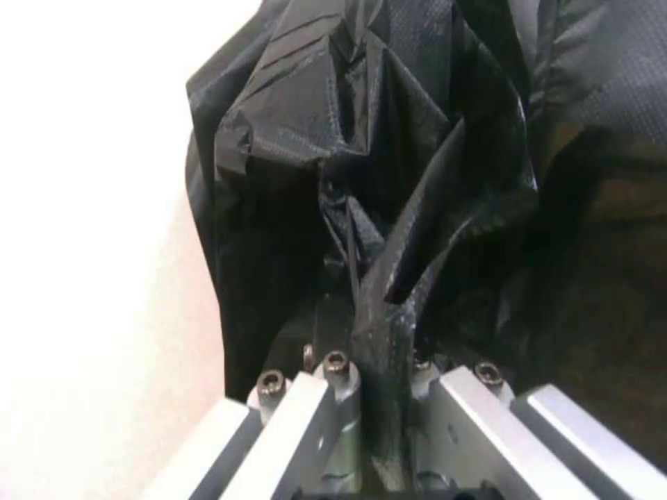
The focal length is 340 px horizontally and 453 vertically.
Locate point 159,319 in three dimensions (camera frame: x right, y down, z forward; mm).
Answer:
(-127, 36, 248)

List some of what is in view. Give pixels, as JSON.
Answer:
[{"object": "trash bag", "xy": [389, 278]}]

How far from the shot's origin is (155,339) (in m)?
0.245

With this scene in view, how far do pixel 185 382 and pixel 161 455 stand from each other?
0.164ft

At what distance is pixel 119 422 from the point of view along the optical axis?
0.242 meters

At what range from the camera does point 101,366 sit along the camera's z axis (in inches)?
9.37

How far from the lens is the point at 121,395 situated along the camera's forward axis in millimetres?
241

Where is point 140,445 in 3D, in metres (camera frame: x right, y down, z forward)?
(-0.142, 0.106, 0.248)

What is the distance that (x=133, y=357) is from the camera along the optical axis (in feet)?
0.793

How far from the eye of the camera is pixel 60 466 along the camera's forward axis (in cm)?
23.7

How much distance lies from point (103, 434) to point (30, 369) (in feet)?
0.188

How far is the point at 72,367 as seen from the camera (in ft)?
0.765

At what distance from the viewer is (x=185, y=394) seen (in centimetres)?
25.0
